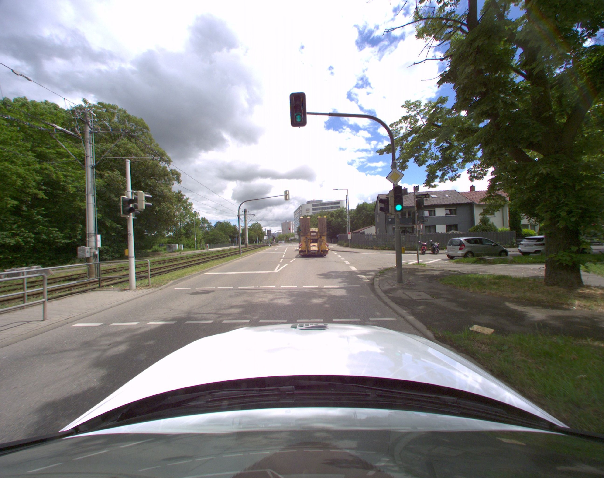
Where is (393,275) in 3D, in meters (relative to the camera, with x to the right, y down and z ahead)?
(3.21, 1.38, 8.33)

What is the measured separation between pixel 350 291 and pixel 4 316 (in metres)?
7.73

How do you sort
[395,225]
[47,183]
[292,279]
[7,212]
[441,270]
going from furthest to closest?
1. [395,225]
2. [47,183]
3. [7,212]
4. [441,270]
5. [292,279]

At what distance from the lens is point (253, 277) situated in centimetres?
911

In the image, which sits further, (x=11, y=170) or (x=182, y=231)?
(x=182, y=231)

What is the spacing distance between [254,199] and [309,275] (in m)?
15.3

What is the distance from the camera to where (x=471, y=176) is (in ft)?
33.8

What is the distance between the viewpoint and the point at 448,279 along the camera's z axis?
6973 millimetres

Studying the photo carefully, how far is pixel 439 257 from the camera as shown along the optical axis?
58.1 feet

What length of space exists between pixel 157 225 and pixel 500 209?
32889 millimetres

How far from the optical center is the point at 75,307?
16.9ft

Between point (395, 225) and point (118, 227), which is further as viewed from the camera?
point (395, 225)

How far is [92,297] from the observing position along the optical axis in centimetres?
624

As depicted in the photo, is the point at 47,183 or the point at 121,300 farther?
the point at 47,183

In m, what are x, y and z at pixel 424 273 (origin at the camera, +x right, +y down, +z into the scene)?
(4.58, 1.35, 8.74)

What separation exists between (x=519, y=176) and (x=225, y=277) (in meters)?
9.72

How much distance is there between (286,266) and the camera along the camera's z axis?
496 inches

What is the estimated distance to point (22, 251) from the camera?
1827 centimetres

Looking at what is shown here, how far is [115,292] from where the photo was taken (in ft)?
22.0

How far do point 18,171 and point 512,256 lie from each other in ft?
95.9

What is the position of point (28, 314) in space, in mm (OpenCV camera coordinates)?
(-5903, 1602, 4794)

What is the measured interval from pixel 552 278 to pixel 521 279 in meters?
1.00

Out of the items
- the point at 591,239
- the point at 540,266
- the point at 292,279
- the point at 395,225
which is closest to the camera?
the point at 591,239
